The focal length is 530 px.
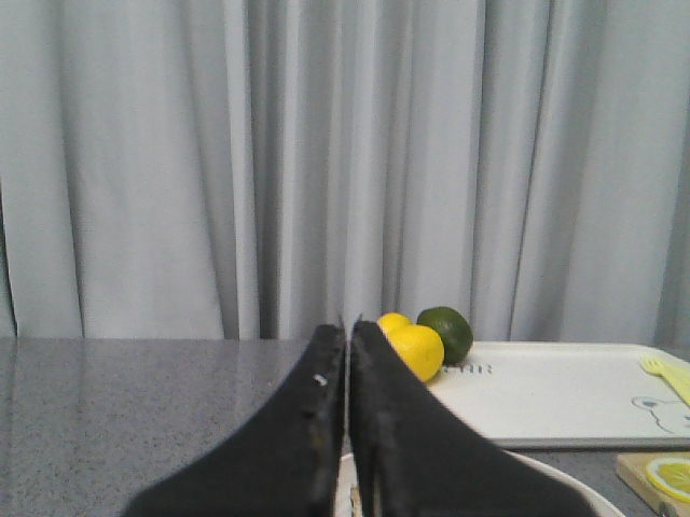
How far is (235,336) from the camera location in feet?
2.560

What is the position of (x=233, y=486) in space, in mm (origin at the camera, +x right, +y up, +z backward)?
(-13, -29, -61)

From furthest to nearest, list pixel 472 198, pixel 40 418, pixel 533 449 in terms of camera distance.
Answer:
pixel 472 198 > pixel 40 418 > pixel 533 449

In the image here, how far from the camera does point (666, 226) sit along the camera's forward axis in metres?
0.764

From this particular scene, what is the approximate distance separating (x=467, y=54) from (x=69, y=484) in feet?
2.100

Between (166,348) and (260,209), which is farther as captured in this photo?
(260,209)

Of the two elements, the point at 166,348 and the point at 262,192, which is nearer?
the point at 166,348

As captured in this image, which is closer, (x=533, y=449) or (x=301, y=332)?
(x=533, y=449)

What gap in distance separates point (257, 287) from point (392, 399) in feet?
2.289

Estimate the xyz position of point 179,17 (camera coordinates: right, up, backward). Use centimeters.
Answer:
(-21.7, 28.2, -69.3)

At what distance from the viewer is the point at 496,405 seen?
53.3 cm

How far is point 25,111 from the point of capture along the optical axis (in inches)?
27.17

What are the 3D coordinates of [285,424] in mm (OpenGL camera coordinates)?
(-9, -28, -77)

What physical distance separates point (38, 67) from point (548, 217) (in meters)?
0.712

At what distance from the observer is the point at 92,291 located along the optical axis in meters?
0.756

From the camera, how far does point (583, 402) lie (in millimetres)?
547

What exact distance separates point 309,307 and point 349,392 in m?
0.678

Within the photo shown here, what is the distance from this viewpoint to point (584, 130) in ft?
2.519

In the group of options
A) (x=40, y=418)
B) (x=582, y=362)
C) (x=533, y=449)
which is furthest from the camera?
(x=582, y=362)

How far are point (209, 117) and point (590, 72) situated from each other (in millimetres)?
537

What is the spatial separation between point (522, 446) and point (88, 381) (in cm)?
45.4

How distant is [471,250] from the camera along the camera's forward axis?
0.753m

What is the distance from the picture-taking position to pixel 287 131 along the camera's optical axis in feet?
2.382
